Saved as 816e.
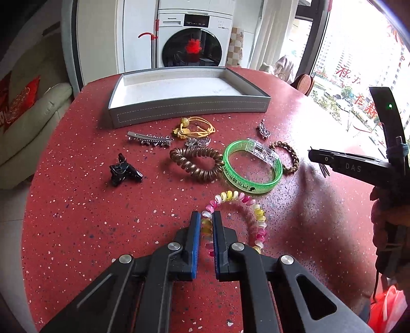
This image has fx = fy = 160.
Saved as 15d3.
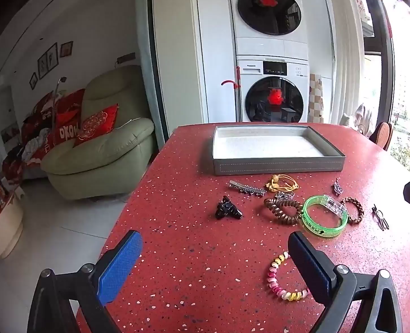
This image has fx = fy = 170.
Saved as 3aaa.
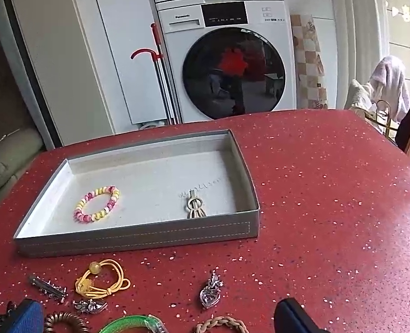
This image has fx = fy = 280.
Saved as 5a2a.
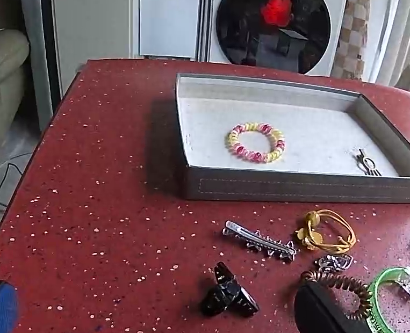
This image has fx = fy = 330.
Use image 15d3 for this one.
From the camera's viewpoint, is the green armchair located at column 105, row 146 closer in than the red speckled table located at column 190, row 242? No
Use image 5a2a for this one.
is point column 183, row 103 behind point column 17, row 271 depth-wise Yes
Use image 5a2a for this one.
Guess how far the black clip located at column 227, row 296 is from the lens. The black clip located at column 227, row 296 sits about 7.9 inches away.
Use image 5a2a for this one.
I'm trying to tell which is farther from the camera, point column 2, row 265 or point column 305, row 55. The more distant is point column 305, row 55.
